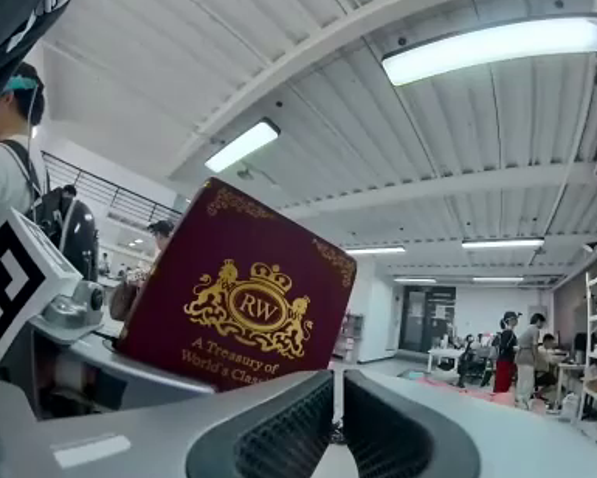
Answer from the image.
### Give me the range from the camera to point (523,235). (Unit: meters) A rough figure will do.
2.9

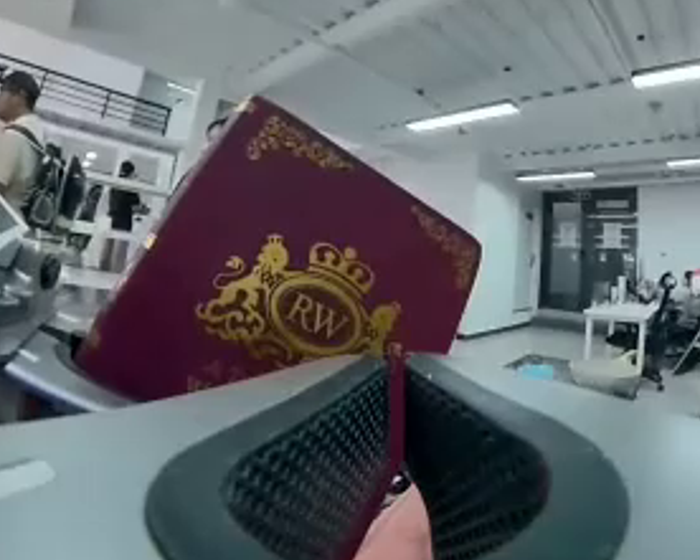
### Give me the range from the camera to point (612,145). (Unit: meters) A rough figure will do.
4.3

